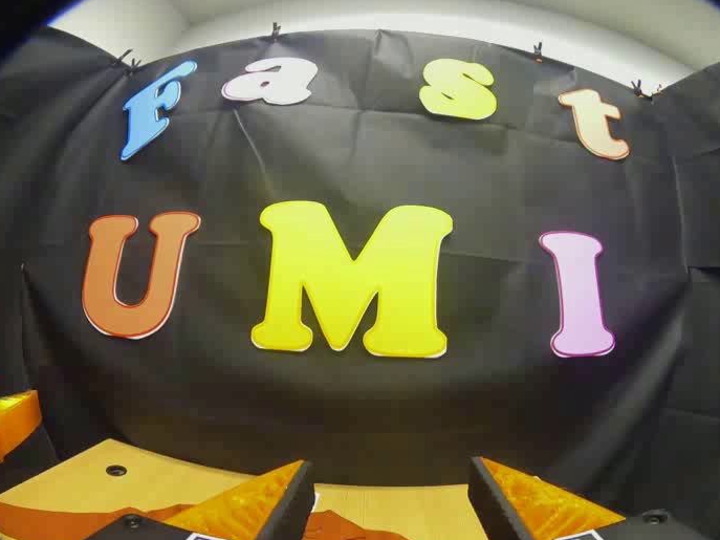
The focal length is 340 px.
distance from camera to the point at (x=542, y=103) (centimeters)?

72.5 cm

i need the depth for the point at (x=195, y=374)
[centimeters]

56.4 cm

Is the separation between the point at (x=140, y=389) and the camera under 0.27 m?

no

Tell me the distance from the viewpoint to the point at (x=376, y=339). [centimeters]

57.6 cm

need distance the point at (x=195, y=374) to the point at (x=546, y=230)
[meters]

0.785 m

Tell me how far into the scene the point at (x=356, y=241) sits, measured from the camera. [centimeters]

61.5 cm

